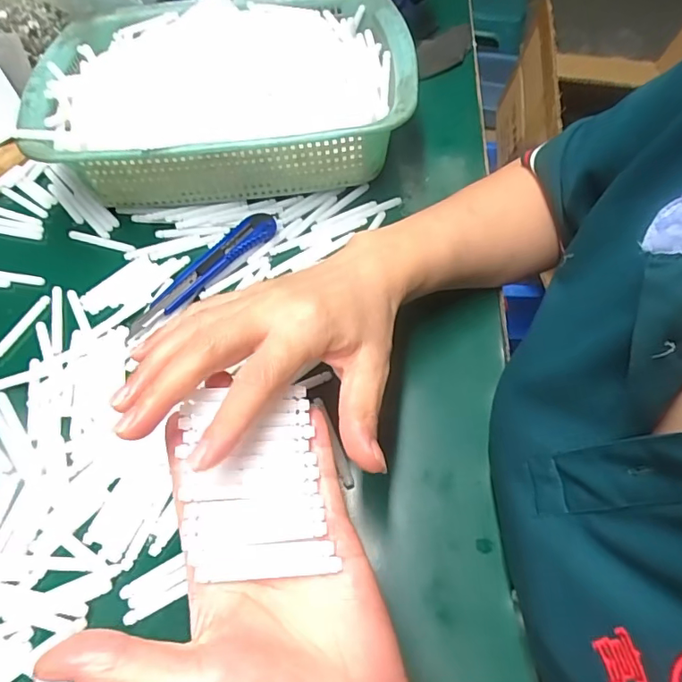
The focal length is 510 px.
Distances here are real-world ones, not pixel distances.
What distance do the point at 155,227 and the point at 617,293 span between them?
34.5 centimetres

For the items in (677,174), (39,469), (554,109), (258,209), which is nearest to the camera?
(677,174)

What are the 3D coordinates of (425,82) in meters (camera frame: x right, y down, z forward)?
(0.087, -0.262, 0.509)

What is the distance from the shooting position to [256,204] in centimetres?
42.1

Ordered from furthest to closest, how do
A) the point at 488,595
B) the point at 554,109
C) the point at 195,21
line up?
the point at 554,109
the point at 195,21
the point at 488,595

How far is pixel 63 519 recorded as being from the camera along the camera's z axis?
297 mm

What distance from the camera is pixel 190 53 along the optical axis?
48.2 centimetres

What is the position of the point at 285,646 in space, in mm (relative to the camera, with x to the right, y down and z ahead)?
(-21, 114, 195)

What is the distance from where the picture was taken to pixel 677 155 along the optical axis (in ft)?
0.70

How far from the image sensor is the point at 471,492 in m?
0.30

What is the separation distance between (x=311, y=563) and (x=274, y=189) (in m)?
0.29

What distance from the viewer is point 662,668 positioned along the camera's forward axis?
0.17m

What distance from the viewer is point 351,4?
1.522 feet

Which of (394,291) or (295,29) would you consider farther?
(295,29)

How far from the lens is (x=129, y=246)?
407mm

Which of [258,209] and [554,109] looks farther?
[554,109]

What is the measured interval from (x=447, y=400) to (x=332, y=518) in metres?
0.13

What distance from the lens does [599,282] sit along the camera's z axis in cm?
24.3

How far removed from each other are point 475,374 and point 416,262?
0.310 feet

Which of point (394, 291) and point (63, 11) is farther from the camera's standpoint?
point (63, 11)

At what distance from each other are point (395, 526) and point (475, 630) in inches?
2.49

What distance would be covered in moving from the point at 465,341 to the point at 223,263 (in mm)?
186

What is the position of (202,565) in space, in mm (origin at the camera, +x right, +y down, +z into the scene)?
(-55, 89, 208)
